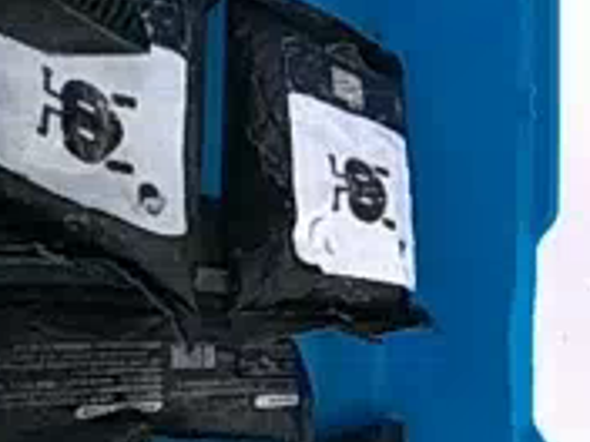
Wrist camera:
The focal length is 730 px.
Prompt: Let me know the depth of the labelled packet at pixel (88, 132). Tell me briefly.
Response: Around 21.1 cm.

Prompt: Guess how far pixel (283, 71) is from the lens. Tell me briefly.
Response: About 25.8 cm.

Prompt: So how far away from us is pixel (397, 416) in this picture? Tell me briefly.
Response: Maybe 29.6 cm.

Prompt: Determine the distance from the labelled packet at pixel (88, 132) to pixel (82, 142). Tell me briefly.
Response: Estimated: 0.4 cm.

Prompt: If I'm looking through this camera, how far away is pixel (41, 373)? Answer in a sentence.
Response: It's roughly 21.2 cm from the lens.

